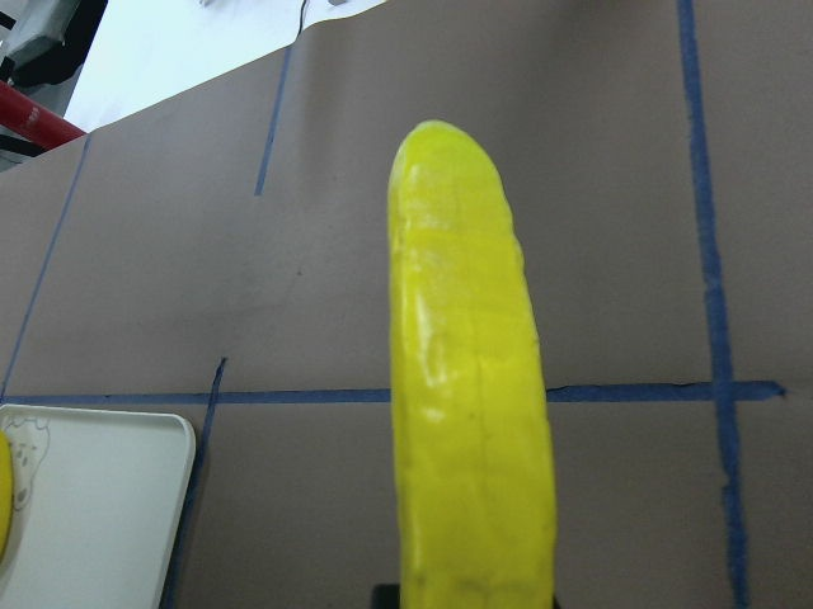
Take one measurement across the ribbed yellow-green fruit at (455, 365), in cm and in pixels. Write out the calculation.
Real span ~ 2.6 cm
Edge pixels: (392, 369), (540, 362)
Span in pixels = sqrt((540 - 392)**2 + (369 - 362)**2) = 148 px
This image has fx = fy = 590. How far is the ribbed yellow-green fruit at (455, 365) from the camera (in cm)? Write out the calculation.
Depth = focal length * real span / span in pixels = 590 * 2.6 / 148 = 10.4 cm
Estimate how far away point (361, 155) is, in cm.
52.9
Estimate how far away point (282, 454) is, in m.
0.457
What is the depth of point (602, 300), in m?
0.362
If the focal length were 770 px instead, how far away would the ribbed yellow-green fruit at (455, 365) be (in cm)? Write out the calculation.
Depth = focal length * real span / span in pixels = 770 * 2.6 / 148 = 13.5 cm
